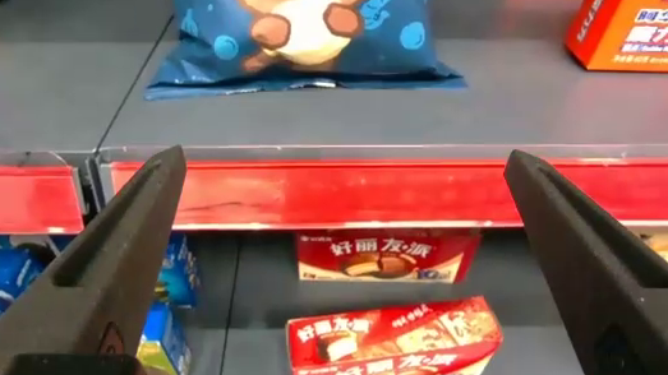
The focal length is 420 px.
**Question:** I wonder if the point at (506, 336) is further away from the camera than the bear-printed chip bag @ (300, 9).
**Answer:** Yes.

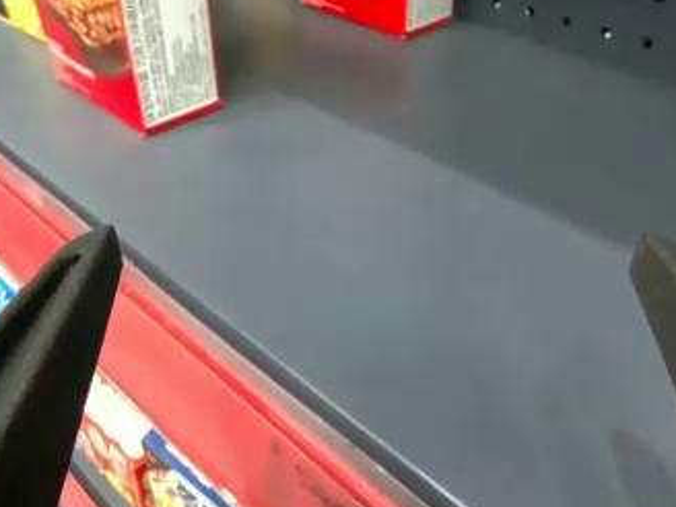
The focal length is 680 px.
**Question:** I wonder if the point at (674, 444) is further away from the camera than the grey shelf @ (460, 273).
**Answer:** No.

